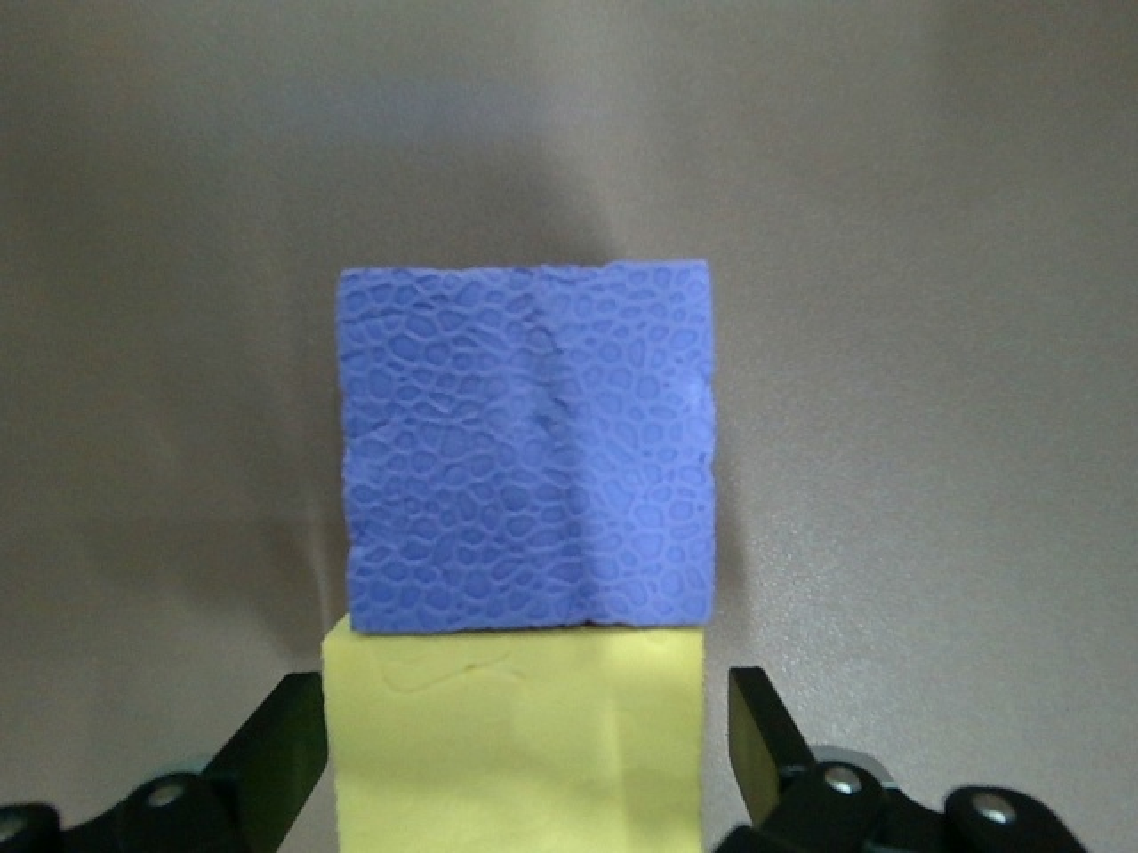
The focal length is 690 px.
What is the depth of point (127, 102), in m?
0.165
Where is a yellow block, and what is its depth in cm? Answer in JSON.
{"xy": [500, 741], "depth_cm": 11.3}
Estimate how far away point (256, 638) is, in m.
0.171
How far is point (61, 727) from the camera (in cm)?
17.2
